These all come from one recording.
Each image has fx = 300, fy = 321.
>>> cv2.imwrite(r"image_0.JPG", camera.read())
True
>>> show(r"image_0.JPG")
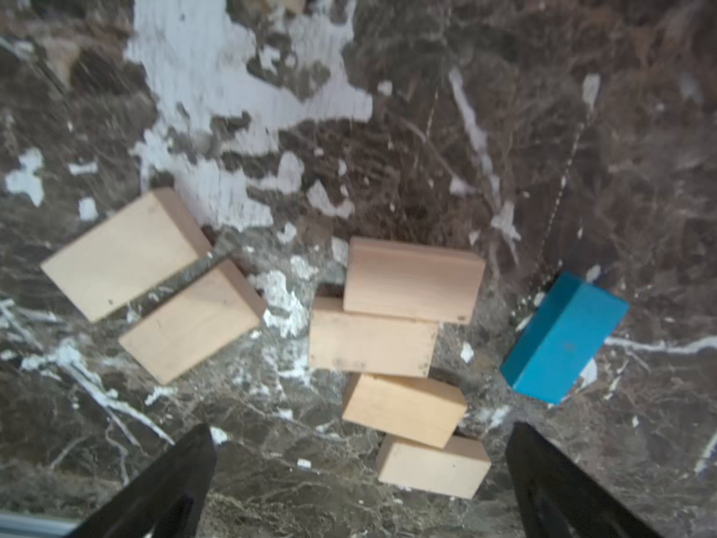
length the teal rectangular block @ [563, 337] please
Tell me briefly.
I'd say 6 centimeters.

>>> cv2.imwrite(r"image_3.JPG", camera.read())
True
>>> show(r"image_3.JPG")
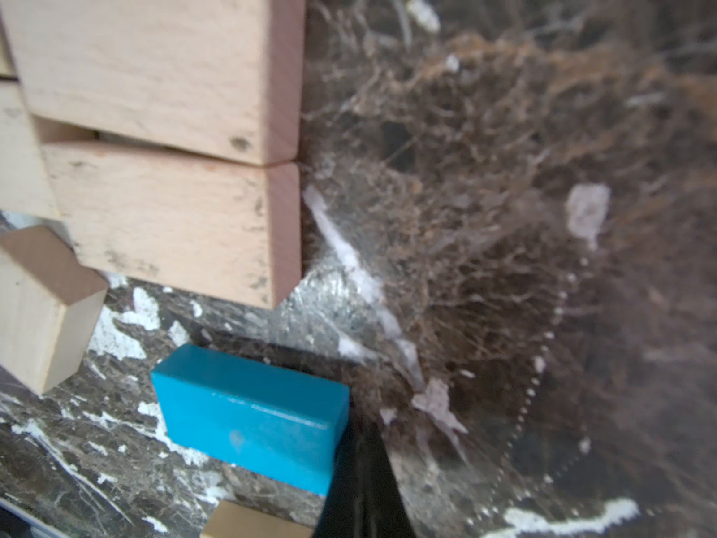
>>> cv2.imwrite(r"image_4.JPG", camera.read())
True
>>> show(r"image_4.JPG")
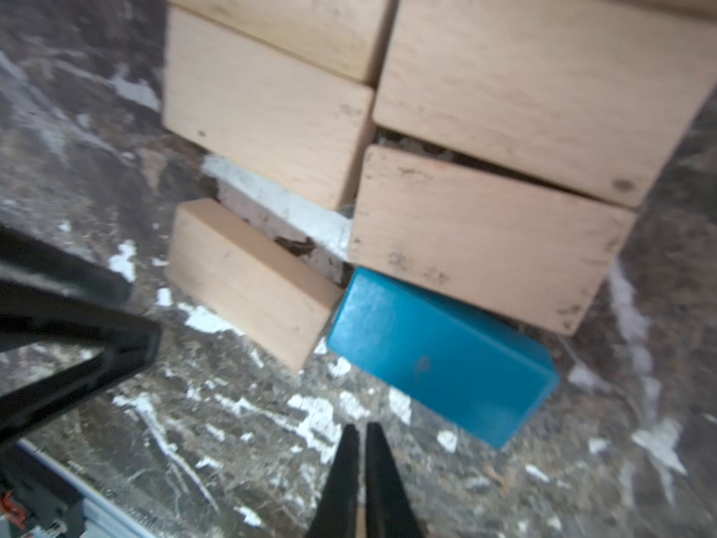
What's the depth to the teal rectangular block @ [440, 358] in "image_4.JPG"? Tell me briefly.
It's about 8 centimeters away.

